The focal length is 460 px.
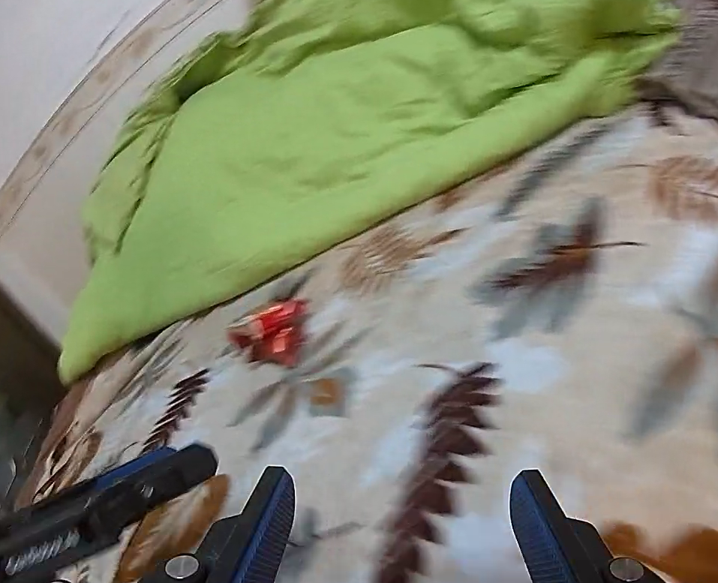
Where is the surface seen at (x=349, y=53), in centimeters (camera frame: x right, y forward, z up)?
(-2.3, 71.9, 41.1)

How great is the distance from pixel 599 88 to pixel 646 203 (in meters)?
0.267

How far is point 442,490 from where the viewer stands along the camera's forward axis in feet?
0.826

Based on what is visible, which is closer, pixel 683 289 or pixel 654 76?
pixel 683 289

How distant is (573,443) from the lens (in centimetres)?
22.6

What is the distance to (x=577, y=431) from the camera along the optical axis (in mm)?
231

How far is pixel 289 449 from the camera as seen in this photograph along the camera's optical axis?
14.41 inches

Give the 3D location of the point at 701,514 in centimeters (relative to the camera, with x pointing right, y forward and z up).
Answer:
(16.2, 15.4, -10.0)

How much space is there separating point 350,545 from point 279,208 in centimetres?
53.4

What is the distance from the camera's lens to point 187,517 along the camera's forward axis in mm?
363

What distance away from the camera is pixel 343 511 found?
0.919 ft

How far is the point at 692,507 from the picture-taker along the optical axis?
0.159 meters

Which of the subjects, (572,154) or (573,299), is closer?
(573,299)

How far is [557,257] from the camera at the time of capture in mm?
370

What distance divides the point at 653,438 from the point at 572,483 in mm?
52

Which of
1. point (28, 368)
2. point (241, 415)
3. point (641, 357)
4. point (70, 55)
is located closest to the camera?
point (641, 357)

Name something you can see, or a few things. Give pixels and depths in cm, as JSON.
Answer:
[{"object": "red wrapper", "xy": [272, 329], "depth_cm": 47.9}, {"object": "green cloth", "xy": [348, 124], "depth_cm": 68.8}]

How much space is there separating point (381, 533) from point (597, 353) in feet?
0.586
